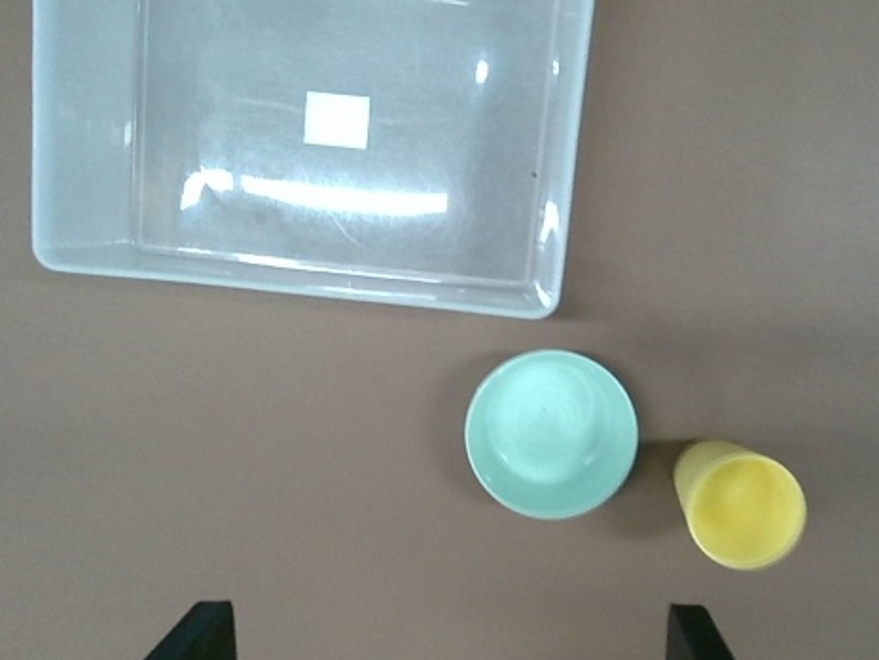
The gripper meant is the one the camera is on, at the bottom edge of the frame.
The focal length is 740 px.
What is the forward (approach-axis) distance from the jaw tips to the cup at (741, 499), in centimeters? 35.3 centimeters
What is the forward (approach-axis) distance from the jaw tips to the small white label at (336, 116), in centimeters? 37.7 centimeters
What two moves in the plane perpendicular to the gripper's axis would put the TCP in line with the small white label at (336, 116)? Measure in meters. 0.105 meters left; 0.211 meters up
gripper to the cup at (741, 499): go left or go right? right
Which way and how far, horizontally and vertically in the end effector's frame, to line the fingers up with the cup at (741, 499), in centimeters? 18.4 centimeters right; 6.1 centimeters down
